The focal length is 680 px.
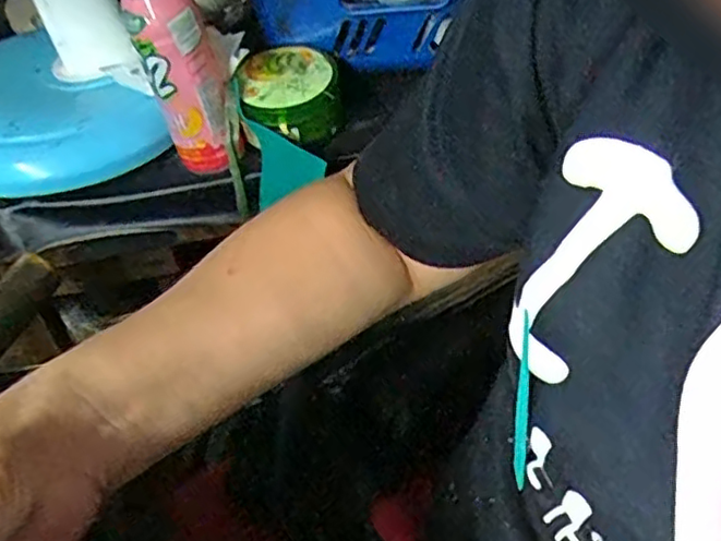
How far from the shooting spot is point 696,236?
0.197m

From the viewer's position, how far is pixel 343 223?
0.363 metres

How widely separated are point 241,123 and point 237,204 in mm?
74

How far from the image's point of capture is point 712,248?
0.636 feet

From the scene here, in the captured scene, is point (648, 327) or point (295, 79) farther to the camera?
point (295, 79)

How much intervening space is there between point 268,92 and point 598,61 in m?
0.445

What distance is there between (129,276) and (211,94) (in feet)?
0.635

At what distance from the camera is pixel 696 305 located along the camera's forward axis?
0.200 meters

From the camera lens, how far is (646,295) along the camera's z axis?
0.215 m

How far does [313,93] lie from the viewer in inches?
24.45

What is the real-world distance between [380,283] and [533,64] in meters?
0.158

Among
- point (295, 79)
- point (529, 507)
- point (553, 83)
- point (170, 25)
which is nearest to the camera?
point (553, 83)

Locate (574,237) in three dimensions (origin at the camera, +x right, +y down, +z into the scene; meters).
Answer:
(0.073, -0.011, 0.232)

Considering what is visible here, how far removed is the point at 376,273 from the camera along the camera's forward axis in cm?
36.7

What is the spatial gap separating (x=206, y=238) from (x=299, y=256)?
367 mm

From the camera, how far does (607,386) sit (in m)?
0.226

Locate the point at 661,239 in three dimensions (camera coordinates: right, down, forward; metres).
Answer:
(0.092, -0.009, 0.207)

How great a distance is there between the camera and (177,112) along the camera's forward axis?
1.934 ft

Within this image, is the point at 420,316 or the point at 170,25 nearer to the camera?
the point at 420,316

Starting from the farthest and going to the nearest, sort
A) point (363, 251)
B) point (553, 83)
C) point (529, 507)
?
point (363, 251), point (529, 507), point (553, 83)

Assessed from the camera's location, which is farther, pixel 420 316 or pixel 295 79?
pixel 295 79

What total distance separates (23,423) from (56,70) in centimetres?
54.9

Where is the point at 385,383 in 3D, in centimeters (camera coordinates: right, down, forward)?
(1.4, 6.4, 38.6)
